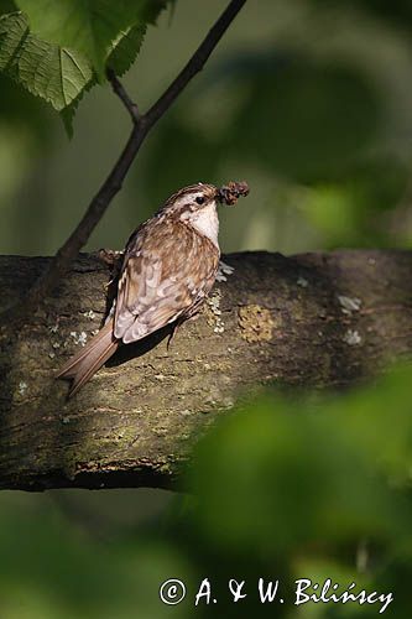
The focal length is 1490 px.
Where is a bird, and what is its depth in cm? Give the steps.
Location: (160, 275)
Opposite edges: (68, 396), (231, 181)
Size in pixels = sqrt((231 - 68)^2 + (396 - 181)^2) = 270 px
Real size: about 11.8 cm
Distance from the camera = focal length * real size / size in pixels = 1490 * 11.8 / 270 = 65.1 cm
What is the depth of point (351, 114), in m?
0.445
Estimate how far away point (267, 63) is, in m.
0.459
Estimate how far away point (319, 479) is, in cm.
33.9
